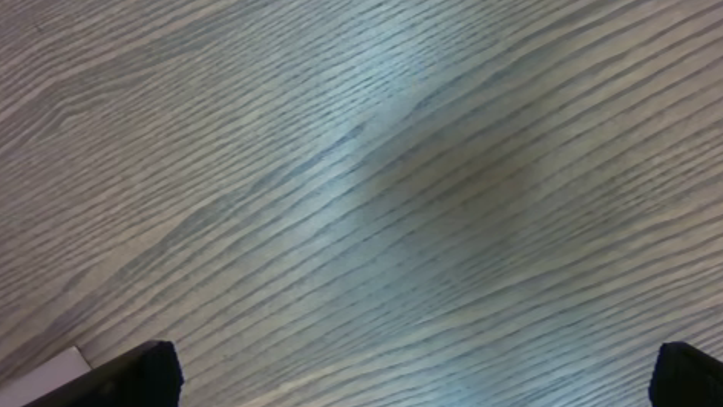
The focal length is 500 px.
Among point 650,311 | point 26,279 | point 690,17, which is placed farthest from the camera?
point 26,279

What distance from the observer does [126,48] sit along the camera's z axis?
11.38 inches

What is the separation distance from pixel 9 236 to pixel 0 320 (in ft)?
0.182

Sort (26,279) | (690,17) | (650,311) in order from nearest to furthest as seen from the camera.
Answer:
(690,17) < (650,311) < (26,279)

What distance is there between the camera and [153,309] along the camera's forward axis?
31.7cm

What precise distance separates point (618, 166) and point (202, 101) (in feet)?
0.778

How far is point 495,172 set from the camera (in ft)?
0.904

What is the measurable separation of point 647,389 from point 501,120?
186 mm

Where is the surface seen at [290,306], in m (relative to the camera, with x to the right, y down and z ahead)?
(-0.042, 0.062, 0.306)

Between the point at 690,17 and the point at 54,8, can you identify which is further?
the point at 54,8

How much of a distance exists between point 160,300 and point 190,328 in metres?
0.025

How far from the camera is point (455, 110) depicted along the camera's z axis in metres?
0.272

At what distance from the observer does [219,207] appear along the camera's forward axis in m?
0.300

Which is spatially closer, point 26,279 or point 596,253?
point 596,253

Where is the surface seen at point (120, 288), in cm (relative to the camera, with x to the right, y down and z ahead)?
(-14.6, 5.1, 31.7)

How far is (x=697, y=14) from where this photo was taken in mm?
246

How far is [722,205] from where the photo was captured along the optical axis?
10.32 inches

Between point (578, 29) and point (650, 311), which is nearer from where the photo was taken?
point (578, 29)

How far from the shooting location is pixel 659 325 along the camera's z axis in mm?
279

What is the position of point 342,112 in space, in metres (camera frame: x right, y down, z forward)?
(-0.010, -0.051, 0.280)

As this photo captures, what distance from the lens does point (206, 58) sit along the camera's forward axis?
28.5cm

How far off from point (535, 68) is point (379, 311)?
166 mm

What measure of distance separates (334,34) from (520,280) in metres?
0.176
